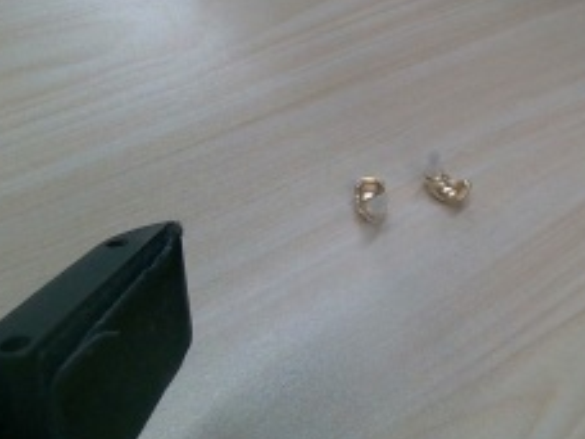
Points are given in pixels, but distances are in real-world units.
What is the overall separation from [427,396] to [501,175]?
0.083 metres

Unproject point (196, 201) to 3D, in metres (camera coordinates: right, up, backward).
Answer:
(-0.028, 0.005, -0.171)

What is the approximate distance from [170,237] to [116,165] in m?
0.091

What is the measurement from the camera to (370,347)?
14.8cm

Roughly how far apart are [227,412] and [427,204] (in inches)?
3.40

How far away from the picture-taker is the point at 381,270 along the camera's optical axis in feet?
0.529

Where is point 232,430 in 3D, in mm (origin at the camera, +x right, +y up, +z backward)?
(-14, -50, -136)

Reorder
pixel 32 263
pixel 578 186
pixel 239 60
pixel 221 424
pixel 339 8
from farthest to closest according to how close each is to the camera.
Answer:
pixel 339 8 → pixel 239 60 → pixel 578 186 → pixel 32 263 → pixel 221 424

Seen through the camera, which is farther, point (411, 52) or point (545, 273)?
point (411, 52)

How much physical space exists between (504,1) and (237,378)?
205mm

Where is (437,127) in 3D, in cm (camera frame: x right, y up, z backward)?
(5.2, 3.3, -19.4)

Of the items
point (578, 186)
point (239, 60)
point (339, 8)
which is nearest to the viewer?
point (578, 186)

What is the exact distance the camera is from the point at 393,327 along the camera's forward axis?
152 millimetres

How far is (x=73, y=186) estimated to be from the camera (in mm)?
171

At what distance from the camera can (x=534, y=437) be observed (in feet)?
0.448

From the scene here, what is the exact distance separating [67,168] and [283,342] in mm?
83

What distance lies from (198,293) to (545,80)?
0.526 ft

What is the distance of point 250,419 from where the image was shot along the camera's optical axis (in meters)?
0.138

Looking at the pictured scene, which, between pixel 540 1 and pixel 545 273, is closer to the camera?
pixel 545 273

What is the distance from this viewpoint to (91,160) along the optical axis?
0.177 m

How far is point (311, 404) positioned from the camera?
14.0 cm

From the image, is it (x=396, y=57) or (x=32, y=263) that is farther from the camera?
(x=396, y=57)

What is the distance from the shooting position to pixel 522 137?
195mm
